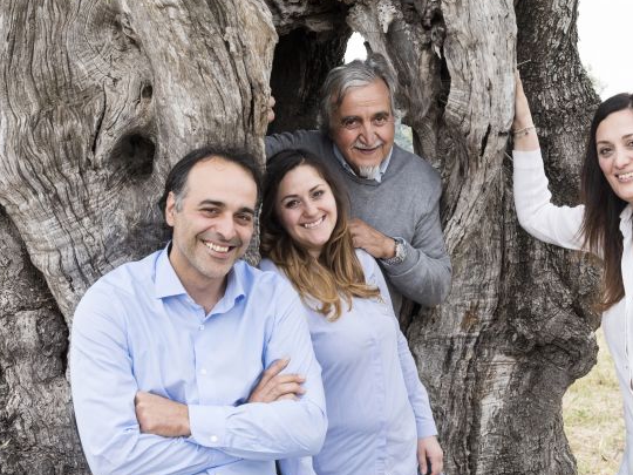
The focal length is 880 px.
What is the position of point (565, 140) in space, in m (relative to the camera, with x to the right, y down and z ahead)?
(1.37, -0.54, 4.75)

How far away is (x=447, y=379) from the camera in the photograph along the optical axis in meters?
4.75

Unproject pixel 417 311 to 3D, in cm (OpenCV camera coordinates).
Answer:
(54, 40, 468)

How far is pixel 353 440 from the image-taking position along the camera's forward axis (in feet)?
11.3

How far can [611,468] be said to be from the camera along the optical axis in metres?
8.02

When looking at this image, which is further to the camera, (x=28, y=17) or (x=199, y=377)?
(x=28, y=17)

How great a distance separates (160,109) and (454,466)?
2.54 metres

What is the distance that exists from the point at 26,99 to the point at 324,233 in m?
1.44

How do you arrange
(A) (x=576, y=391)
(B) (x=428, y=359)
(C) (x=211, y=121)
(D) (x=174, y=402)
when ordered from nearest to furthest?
(D) (x=174, y=402), (C) (x=211, y=121), (B) (x=428, y=359), (A) (x=576, y=391)

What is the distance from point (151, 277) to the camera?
316 cm

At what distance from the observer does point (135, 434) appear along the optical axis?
2872mm

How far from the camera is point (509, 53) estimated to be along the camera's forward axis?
13.6 ft

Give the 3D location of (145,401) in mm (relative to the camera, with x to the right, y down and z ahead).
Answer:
(-559, 542, 2957)

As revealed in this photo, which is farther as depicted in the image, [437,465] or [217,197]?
[437,465]

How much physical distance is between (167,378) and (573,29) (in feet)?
10.2

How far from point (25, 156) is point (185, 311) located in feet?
3.88

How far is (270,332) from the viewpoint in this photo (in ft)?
10.4

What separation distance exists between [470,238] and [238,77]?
1586 millimetres

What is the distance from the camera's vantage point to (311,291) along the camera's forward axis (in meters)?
3.45

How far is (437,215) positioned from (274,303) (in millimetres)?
1265

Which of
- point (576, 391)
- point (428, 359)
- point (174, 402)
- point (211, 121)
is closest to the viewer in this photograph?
point (174, 402)

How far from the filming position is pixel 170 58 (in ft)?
11.8
